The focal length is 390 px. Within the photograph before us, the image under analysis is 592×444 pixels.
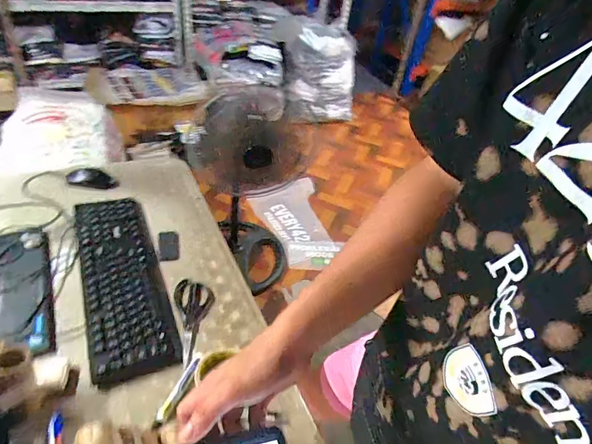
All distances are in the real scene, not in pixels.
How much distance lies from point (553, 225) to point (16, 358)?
612mm

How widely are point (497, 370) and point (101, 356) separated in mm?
579

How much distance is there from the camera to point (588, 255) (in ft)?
0.639

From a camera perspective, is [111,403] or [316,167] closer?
[111,403]

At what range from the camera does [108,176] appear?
99.6 cm

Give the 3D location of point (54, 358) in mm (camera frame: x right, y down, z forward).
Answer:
(-395, 222, 615)

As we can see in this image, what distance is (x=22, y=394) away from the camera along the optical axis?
51.3cm

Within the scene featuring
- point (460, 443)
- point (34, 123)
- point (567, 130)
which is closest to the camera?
point (567, 130)

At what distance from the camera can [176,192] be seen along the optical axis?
3.279ft

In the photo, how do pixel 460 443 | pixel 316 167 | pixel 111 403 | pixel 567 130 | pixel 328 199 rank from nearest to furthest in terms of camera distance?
pixel 567 130 < pixel 460 443 < pixel 111 403 < pixel 328 199 < pixel 316 167

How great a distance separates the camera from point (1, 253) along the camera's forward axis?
756 mm

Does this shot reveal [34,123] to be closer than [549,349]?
No

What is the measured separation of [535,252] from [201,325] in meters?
0.577

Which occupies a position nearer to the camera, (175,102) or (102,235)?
(102,235)

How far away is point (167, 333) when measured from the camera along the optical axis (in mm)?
659

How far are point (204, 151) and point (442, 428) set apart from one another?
8.379ft

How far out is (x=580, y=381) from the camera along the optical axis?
0.211 meters

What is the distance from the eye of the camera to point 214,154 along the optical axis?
2813mm

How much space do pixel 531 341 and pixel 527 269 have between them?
0.148 feet

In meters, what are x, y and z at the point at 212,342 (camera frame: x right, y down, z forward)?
(-0.148, 0.210, 0.673)

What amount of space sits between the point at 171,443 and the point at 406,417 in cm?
31.3

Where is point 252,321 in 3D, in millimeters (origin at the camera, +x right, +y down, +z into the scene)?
(-84, 186, 729)

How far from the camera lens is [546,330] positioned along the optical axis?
0.713 ft
